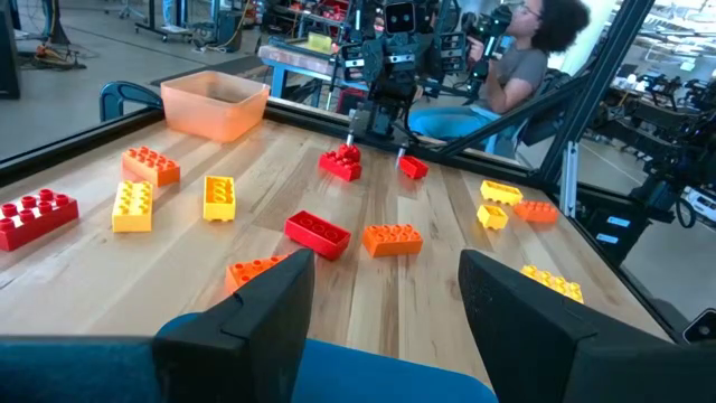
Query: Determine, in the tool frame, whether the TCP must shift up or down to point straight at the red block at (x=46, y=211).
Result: For pointing at the red block at (x=46, y=211), the required vertical shift in the tool frame is down.
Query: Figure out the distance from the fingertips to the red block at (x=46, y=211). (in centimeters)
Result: The fingertips are 35.0 centimeters from the red block at (x=46, y=211).
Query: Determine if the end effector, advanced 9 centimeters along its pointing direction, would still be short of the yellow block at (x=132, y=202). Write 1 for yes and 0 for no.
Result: 1
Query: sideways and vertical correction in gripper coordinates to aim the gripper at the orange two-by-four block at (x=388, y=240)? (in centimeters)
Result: The sideways and vertical offset from the gripper's axis to the orange two-by-four block at (x=388, y=240) is 2.1 centimeters right and 11.9 centimeters down.
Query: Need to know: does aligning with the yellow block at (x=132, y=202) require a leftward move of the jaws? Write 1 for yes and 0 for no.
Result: 1
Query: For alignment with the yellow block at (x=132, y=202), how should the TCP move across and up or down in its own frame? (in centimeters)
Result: Aligning the claw with the yellow block at (x=132, y=202) in the tool frame takes 23.4 centimeters left and 6.2 centimeters down.
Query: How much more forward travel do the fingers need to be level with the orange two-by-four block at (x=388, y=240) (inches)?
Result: 10.6 inches in the pointing direction.
